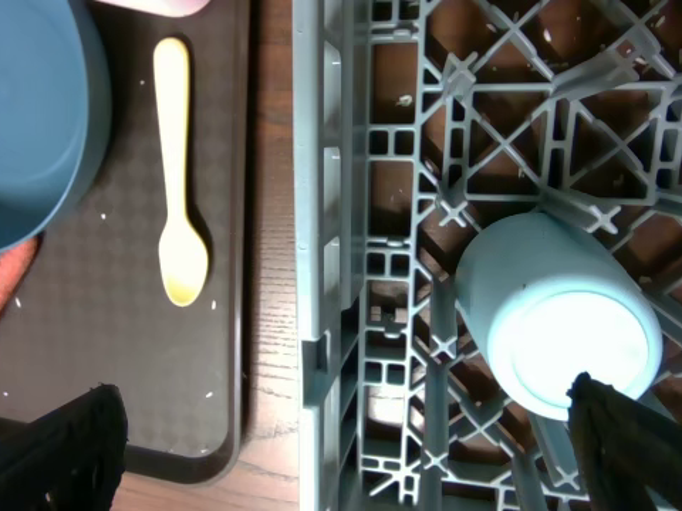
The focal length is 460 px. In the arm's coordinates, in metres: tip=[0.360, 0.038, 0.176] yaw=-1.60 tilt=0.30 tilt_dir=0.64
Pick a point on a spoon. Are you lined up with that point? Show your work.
Spoon: pixel (182, 257)
Spot straight below the gripper: (396, 257)
Offset right in the image ≈ -0.136 m
Offset up in the image ≈ -0.008 m
Image right, in the arm's axes = (cos(yaw), sin(yaw)) = (cos(-1.60), sin(-1.60)) = (-0.029, -1.000)
Image up, in the arm's axes = (-sin(yaw), cos(yaw)) = (1.000, -0.029)
Move = offset right * image right + offset up * image up = -0.136 * (-0.029, -1.000) + (-0.008) * (1.000, -0.029) = (-0.004, 0.136) m
New position = tip + move = (0.360, 0.038) + (-0.004, 0.136) = (0.356, 0.174) m
Length of the move = sqrt((-0.004)^2 + 0.136^2) = 0.136 m
Lined up (within 0.02 m)? 0.136 >= 0.02, so no
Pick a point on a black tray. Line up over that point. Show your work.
Black tray: pixel (94, 328)
Spot straight below the gripper: (396, 257)
Offset right in the image ≈ -0.213 m
Offset up in the image ≈ -0.064 m
Image right, in the arm's axes = (cos(yaw), sin(yaw)) = (cos(-1.60), sin(-1.60)) = (-0.029, -1.000)
Image up, in the arm's axes = (-sin(yaw), cos(yaw)) = (1.000, -0.029)
Move = offset right * image right + offset up * image up = -0.213 * (-0.029, -1.000) + (-0.064) * (1.000, -0.029) = (-0.058, 0.215) m
New position = tip + move = (0.360, 0.038) + (-0.058, 0.215) = (0.302, 0.253) m
Length of the move = sqrt((-0.058)^2 + 0.215^2) = 0.223 m
Lined up to begin with (within 0.02 m)? 0.223 >= 0.02, so no
